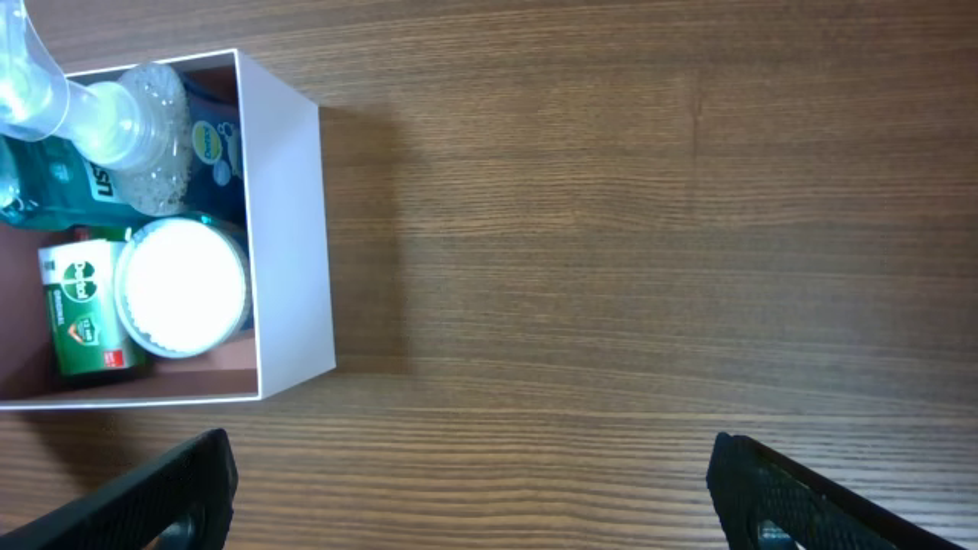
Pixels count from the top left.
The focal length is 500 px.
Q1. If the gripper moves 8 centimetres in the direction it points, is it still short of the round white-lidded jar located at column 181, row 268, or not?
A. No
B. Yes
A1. B

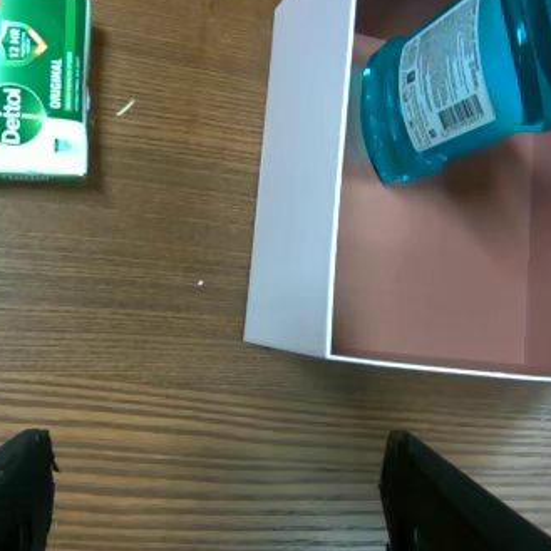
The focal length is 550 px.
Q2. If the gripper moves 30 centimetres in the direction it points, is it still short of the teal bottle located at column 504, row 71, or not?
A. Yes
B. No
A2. B

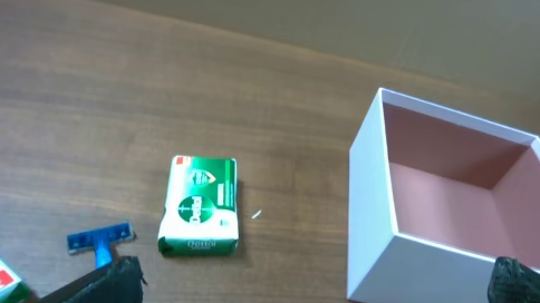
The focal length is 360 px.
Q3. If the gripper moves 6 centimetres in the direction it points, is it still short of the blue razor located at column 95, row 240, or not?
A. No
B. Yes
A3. B

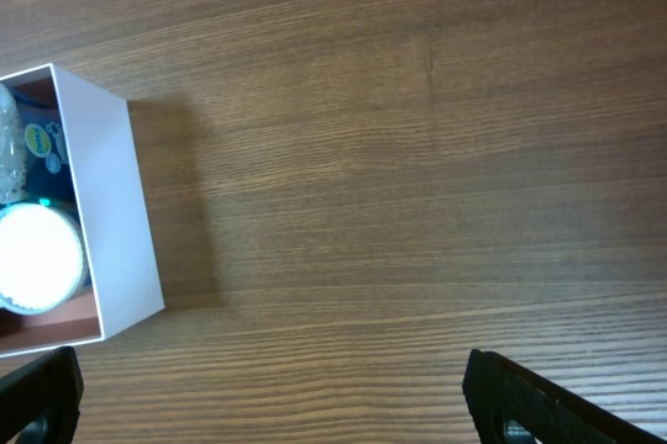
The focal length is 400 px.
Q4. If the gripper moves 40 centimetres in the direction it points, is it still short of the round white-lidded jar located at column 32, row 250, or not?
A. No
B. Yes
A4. A

